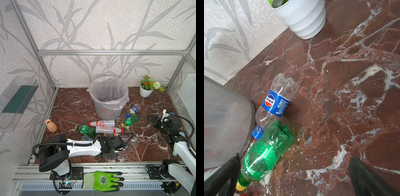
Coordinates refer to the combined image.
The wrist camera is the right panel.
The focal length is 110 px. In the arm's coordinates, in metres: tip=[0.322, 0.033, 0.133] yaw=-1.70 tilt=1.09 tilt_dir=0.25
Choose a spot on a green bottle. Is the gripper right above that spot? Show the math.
Green bottle: at (265, 153)
Going straight down, the gripper lands at: (334, 162)
Offset right in the picture: about -0.110 m
Offset up in the picture: about 0.016 m
Picture right, in the arm's axes = (cos(yaw), sin(yaw)) = (cos(-1.70), sin(-1.70)) = (-0.129, -0.992)
Picture up, in the arm's axes = (-sin(yaw), cos(yaw)) = (0.992, -0.129)
Move = offset right * picture right + offset up * picture up = -0.110 * (-0.129, -0.992) + 0.016 * (0.992, -0.129) = (0.030, 0.107) m
Goal = tip + move = (0.322, 0.033) + (0.030, 0.107) = (0.352, 0.140) m
Distance to move = sqrt(0.030^2 + 0.107^2) = 0.111 m
Lined up (within 0.02 m)? 0.111 >= 0.02, so no
